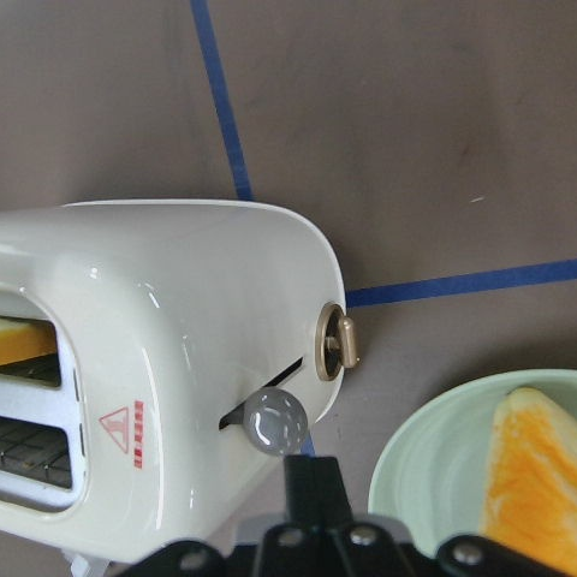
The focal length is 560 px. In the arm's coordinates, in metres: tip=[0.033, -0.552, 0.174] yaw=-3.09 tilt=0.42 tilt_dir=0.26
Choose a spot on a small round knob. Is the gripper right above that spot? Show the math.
Small round knob: at (275, 426)
Where the gripper would land: (411, 334)
Offset right in the image ≈ -0.021 m
Offset up in the image ≈ 0.006 m, ignoring height (the point only appears below the landing spot because of the viewpoint)
Image right, in the arm's axes = (cos(yaw), sin(yaw)) = (cos(-3.09), sin(-3.09)) = (-0.999, -0.052)
Image up, in the arm's axes = (-sin(yaw), cos(yaw)) = (0.052, -0.999)
Move = offset right × image right + offset up × image up = -0.021 × (-0.999, -0.052) + 0.006 × (0.052, -0.999) = (0.021, -0.005) m
Target = tip + move = (0.033, -0.552) + (0.021, -0.005) = (0.054, -0.557) m
Length of the move = √(0.021² + (-0.005)²) = 0.022 m
Lined up (within 0.02 m)? 0.022 ≥ 0.02, so no
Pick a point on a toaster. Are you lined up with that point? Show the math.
Toaster: at (107, 447)
Where the gripper would land: (411, 334)
Offset right in the image ≈ -0.077 m
Offset up in the image ≈ -0.003 m
Image right, in the arm's axes = (cos(yaw), sin(yaw)) = (cos(-3.09), sin(-3.09)) = (-0.999, -0.052)
Image up, in the arm's axes = (-sin(yaw), cos(yaw)) = (0.052, -0.999)
Move = offset right × image right + offset up × image up = -0.077 × (-0.999, -0.052) + (-0.003) × (0.052, -0.999) = (0.077, 0.007) m
Target = tip + move = (0.033, -0.552) + (0.077, 0.007) = (0.110, -0.545) m
Length of the move = √(0.077² + 0.007²) = 0.077 m
Lined up (within 0.02 m)? 0.077 ≥ 0.02, so no
